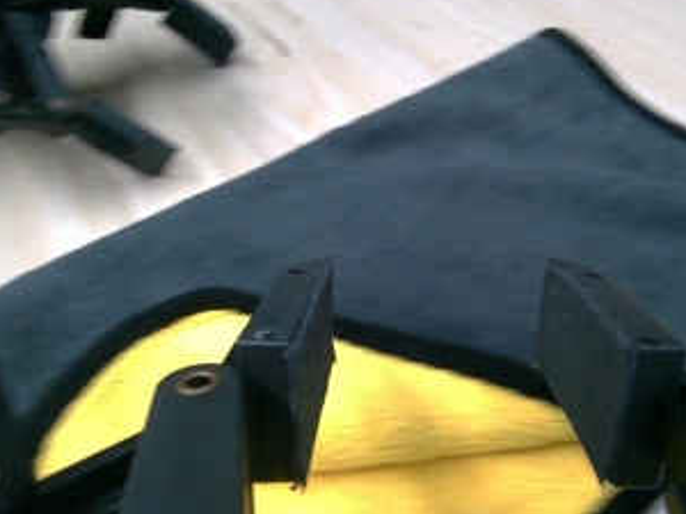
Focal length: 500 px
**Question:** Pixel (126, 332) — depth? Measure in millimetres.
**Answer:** 184

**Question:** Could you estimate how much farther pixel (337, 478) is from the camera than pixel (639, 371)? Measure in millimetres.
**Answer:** 86

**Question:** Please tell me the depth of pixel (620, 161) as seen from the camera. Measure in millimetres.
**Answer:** 210

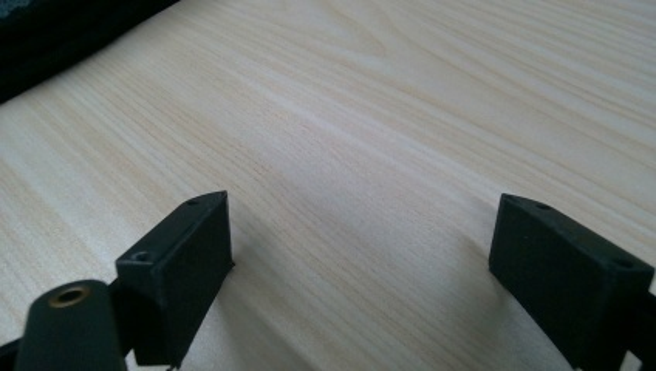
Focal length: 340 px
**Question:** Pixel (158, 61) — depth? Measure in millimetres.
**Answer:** 145

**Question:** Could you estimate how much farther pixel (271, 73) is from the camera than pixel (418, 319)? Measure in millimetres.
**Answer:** 48

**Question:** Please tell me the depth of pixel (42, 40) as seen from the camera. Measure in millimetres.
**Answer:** 136

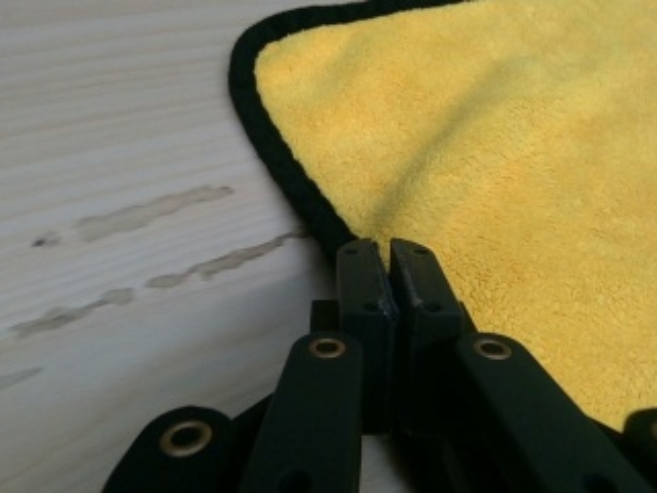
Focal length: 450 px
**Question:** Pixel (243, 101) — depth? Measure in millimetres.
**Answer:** 159

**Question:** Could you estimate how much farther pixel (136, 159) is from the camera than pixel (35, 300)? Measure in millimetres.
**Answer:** 25

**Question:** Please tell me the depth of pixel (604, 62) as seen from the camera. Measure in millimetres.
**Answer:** 198

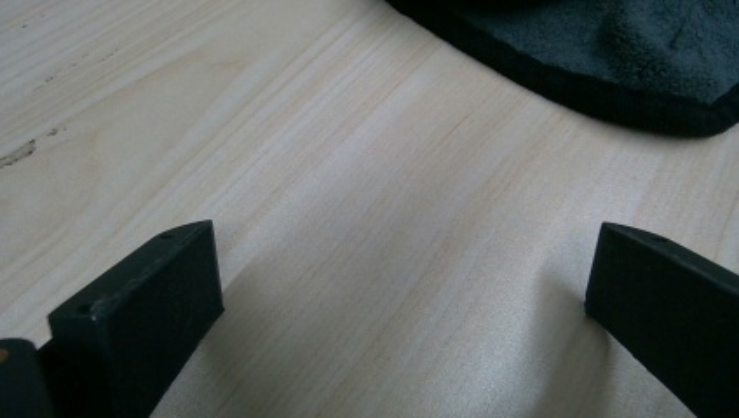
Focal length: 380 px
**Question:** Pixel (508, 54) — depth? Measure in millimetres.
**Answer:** 133

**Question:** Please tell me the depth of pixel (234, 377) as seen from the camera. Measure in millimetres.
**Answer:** 90

